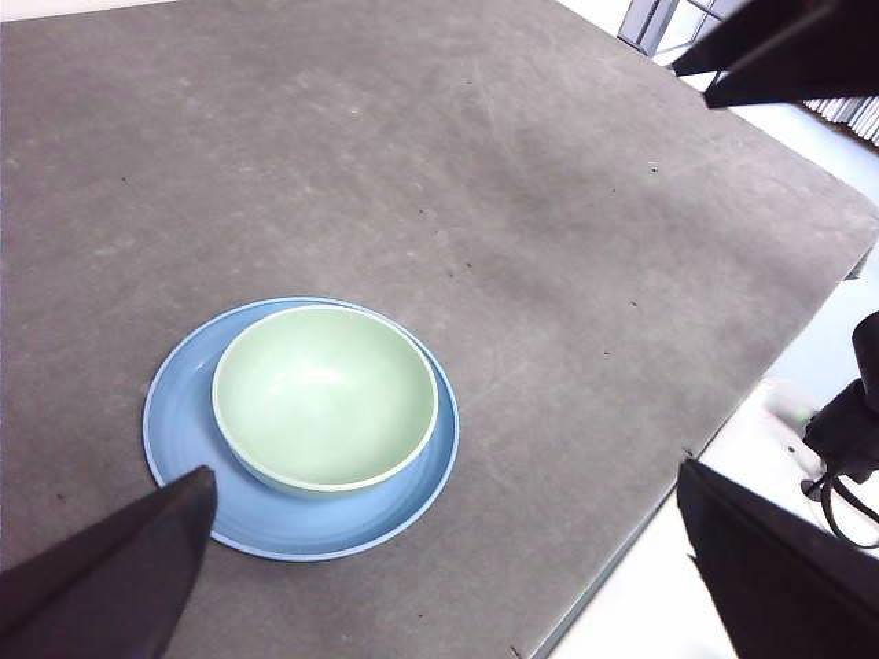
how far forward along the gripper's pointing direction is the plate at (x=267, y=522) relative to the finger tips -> Approximately 21.1 centimetres
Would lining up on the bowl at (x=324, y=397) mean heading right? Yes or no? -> No
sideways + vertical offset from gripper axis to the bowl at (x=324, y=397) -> Left 9.0 centimetres; down 12.9 centimetres
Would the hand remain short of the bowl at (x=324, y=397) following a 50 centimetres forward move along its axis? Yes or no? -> No
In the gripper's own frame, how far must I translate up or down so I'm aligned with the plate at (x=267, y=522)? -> Down 17.2 centimetres
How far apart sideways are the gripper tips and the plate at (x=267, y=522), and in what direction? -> Left 11.2 centimetres
